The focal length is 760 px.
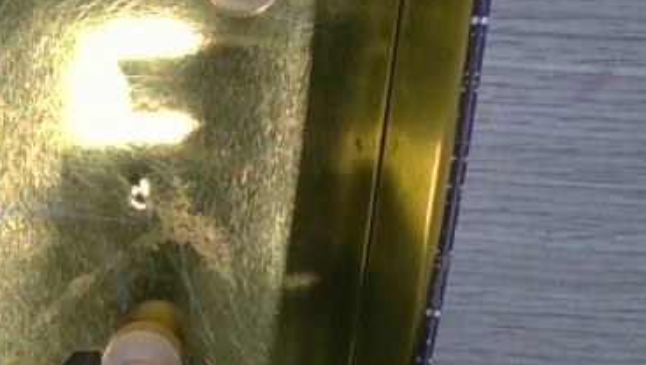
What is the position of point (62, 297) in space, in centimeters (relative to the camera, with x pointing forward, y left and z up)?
(15.6, 5.6, -2.4)

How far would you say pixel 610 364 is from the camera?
0.581ft

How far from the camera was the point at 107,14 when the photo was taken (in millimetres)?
152

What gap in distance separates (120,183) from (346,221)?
0.048m

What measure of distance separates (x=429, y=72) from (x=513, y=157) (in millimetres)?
37

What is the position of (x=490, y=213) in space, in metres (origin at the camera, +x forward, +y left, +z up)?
(0.170, -0.034, -0.007)

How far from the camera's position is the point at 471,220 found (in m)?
0.169

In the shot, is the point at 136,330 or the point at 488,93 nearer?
the point at 136,330

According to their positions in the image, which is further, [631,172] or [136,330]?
[631,172]

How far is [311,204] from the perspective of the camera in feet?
0.530

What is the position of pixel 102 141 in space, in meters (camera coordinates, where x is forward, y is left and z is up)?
(0.154, 0.045, 0.009)

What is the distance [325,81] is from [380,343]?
2.09 inches

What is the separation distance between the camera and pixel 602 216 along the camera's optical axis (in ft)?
0.568

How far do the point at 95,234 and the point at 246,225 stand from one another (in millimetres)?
32

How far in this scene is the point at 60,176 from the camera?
0.504 ft

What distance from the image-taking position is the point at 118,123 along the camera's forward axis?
15.4 centimetres

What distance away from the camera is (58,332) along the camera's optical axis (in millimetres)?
157

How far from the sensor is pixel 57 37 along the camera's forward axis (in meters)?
0.151
